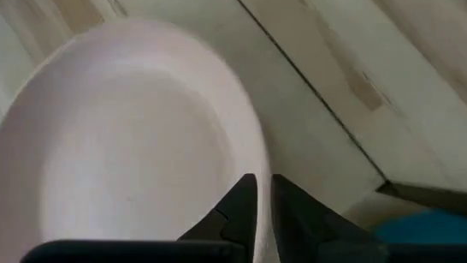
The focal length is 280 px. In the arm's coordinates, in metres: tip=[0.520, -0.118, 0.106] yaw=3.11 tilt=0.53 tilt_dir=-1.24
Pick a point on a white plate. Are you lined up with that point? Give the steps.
White plate: at (128, 143)
Spot straight below the gripper: (282, 183)
Offset right in the picture ≈ -0.093 m
Offset up in the picture ≈ 0.025 m
Picture right, in the arm's axes = (cos(yaw), sin(yaw)) = (cos(3.11), sin(3.11)) = (-1.000, 0.032)
Picture up, in the arm's axes = (-sin(yaw), cos(yaw)) = (-0.032, -1.000)
Move = offset right × picture right + offset up × picture up = -0.093 × (-1.000, 0.032) + 0.025 × (-0.032, -1.000) = (0.092, -0.028) m
Goal = tip + move = (0.520, -0.118) + (0.092, -0.028) = (0.612, -0.146) m
Length of the move = √(0.092² + (-0.028)²) = 0.096 m
Lined up (within 0.02 m)? 0.096 ≥ 0.02, so no
